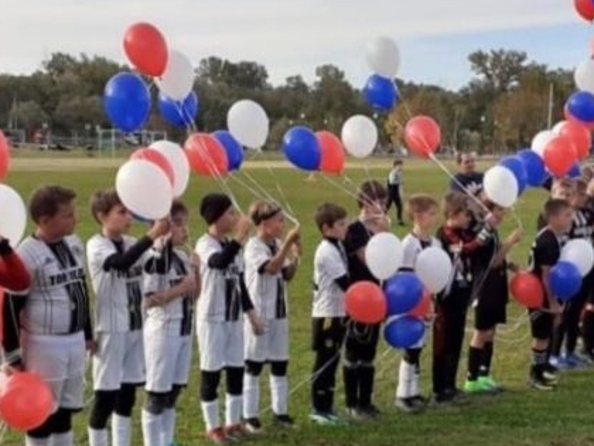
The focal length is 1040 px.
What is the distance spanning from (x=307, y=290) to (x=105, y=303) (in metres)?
8.52

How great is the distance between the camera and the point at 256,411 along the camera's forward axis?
782cm

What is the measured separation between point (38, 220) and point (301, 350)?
5152 mm

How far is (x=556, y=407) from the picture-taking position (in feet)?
28.1

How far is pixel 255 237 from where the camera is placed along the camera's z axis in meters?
7.82

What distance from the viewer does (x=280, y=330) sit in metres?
7.84

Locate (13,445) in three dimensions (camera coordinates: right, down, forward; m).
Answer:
(-2.02, 1.58, 7.38)

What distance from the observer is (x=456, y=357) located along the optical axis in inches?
348

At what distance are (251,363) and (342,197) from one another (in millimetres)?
29524

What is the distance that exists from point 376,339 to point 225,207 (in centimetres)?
186

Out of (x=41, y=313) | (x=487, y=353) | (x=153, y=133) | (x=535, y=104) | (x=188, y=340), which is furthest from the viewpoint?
(x=535, y=104)

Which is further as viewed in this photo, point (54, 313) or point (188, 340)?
point (188, 340)

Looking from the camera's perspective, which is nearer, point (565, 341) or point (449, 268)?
point (449, 268)

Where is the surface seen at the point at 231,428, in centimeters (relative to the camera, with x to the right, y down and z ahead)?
(-48, 149, 751)

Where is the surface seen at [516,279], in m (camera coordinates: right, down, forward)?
(1.96, 0.50, 9.18)

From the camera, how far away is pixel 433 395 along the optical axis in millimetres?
8898

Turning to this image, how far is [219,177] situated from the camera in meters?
7.41

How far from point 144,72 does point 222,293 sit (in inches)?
62.6

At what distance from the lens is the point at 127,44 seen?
21.9 ft

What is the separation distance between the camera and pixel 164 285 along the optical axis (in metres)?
6.74

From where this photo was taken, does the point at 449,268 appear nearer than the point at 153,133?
Yes

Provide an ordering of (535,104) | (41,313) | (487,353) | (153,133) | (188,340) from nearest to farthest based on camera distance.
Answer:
(41,313), (188,340), (487,353), (153,133), (535,104)

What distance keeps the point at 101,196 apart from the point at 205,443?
6.62 ft
